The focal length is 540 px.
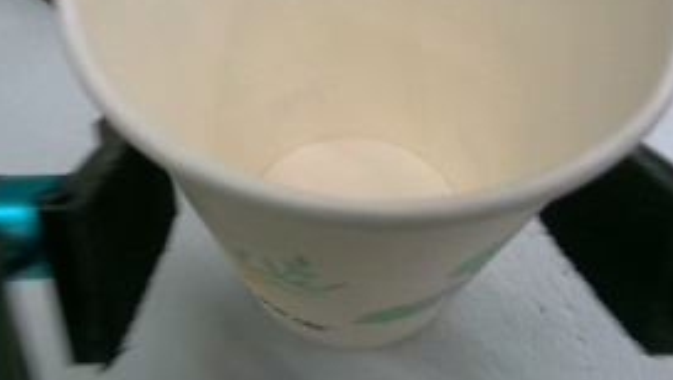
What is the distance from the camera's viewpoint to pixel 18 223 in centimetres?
6.5

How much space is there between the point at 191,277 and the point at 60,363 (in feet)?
0.106

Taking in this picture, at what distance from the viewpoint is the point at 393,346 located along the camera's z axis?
117 millimetres

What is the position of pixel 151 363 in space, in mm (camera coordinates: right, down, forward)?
(-39, 37, 114)

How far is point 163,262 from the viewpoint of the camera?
0.414ft

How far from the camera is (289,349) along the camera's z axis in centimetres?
11.6

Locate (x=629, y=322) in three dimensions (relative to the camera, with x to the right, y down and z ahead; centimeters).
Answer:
(4.2, 1.9, 8.1)

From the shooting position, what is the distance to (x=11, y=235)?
0.063 m

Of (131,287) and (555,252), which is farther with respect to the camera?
(555,252)

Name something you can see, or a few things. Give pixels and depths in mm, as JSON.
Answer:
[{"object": "single cup", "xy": [371, 114], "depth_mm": 109}]

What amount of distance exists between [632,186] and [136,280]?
7.1cm

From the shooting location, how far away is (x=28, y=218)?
6.5 cm

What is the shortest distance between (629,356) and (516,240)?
33 mm

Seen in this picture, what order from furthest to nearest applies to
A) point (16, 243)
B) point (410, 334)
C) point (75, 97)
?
point (75, 97), point (410, 334), point (16, 243)

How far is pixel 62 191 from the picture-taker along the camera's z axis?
0.217ft

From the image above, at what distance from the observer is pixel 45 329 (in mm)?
110

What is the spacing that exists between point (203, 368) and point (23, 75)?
10.8 cm

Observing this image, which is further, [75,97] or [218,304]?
[75,97]
